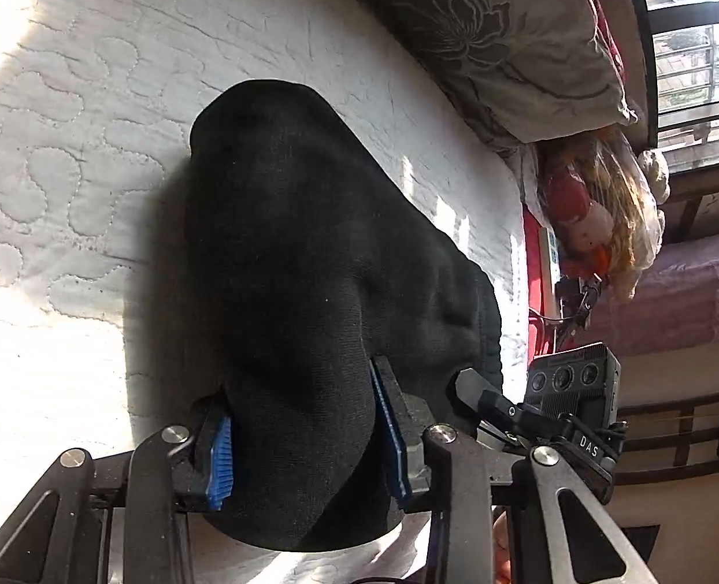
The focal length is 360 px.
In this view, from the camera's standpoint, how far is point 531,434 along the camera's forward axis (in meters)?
0.173

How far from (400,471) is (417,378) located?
2.64 inches

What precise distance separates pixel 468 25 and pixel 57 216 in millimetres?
406

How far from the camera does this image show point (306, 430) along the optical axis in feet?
0.308

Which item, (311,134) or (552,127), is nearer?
(311,134)

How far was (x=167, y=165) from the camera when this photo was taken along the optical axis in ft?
0.392

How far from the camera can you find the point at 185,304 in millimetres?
122

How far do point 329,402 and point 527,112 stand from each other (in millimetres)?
487

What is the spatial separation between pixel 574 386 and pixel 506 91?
14.37 inches

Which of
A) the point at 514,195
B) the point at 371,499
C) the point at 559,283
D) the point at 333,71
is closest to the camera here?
the point at 371,499

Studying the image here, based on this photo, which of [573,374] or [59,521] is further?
[573,374]

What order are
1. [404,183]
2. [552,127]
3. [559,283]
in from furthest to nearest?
[559,283] > [552,127] > [404,183]

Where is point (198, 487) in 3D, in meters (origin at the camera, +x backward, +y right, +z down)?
(-0.062, -0.033, 0.043)

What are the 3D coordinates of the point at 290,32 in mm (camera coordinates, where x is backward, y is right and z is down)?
(-186, -39, -171)

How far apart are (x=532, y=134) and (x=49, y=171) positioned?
1.874 feet

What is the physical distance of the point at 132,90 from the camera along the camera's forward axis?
106 mm

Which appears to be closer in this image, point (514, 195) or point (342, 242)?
point (342, 242)

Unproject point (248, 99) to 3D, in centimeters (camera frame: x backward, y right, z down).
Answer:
(-10.8, -3.7, -6.8)

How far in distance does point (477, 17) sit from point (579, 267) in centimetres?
86.2

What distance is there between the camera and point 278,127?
0.109 metres

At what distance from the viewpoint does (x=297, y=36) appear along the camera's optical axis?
0.191 m

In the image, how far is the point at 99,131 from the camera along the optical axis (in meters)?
0.096

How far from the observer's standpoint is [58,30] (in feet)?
0.247
